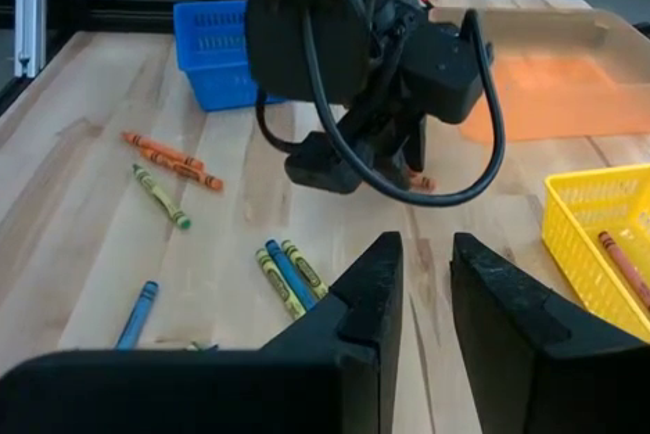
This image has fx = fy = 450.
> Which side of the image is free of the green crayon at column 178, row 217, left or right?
right
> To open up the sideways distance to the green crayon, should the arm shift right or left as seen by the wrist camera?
right
